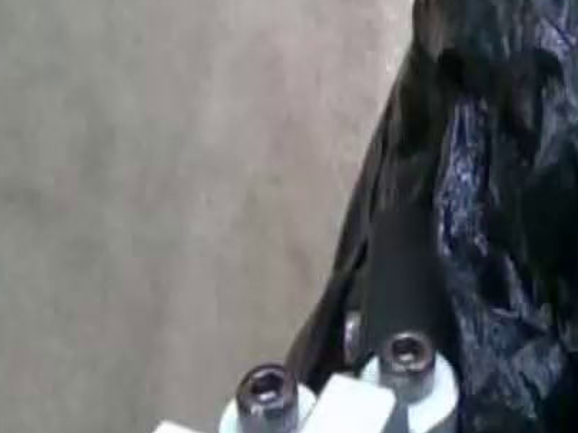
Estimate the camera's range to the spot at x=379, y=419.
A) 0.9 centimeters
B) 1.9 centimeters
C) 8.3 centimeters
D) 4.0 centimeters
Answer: C
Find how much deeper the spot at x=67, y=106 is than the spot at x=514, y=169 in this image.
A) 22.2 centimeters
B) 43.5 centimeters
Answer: B
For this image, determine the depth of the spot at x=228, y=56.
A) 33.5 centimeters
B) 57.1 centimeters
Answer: B
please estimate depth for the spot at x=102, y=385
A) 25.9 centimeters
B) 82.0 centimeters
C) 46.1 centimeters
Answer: C
